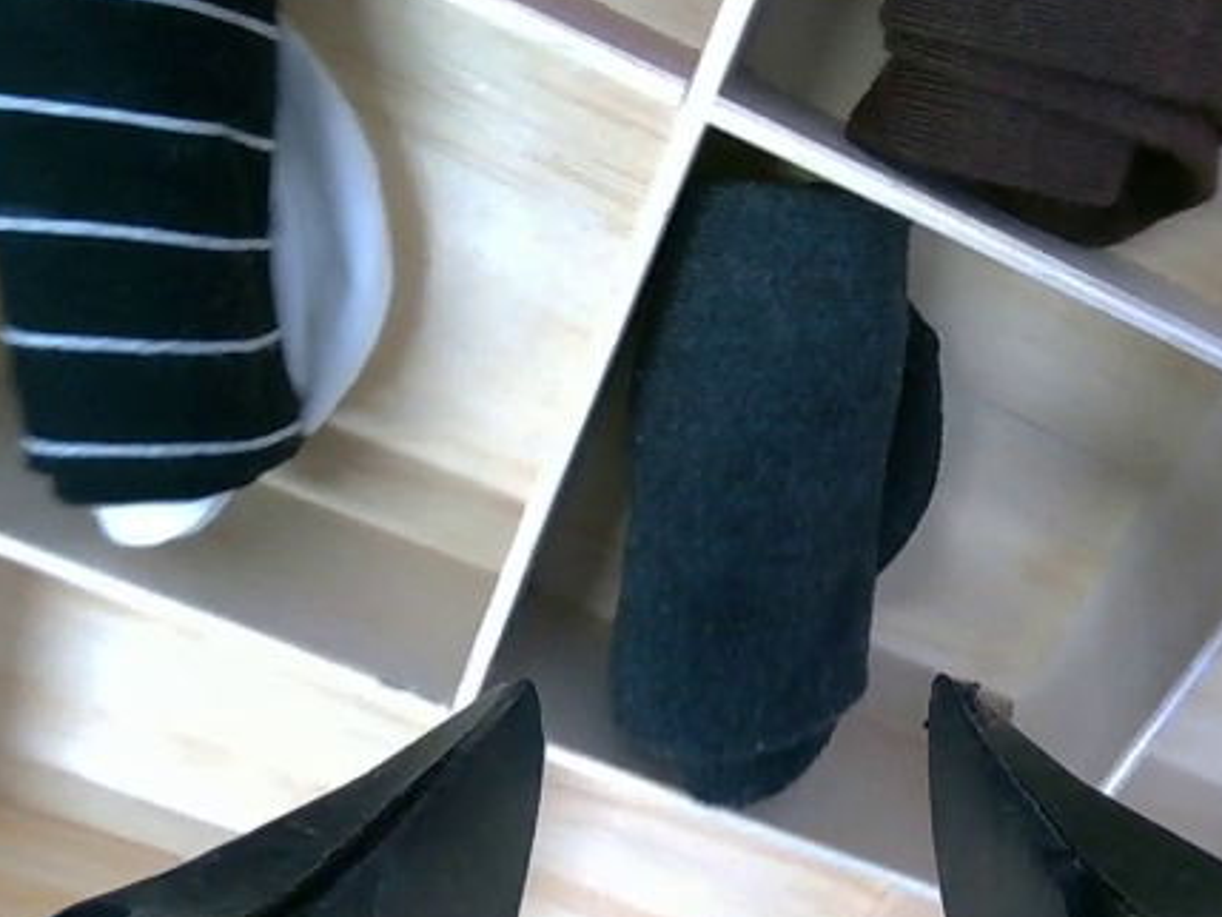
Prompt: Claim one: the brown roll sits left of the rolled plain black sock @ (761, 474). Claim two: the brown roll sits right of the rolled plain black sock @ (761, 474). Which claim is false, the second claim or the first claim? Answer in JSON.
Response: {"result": "the first claim"}

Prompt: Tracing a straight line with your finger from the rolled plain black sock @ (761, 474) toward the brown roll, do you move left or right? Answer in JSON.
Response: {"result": "right"}

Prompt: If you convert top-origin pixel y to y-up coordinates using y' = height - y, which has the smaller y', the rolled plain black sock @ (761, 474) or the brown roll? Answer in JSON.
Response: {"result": "the rolled plain black sock"}

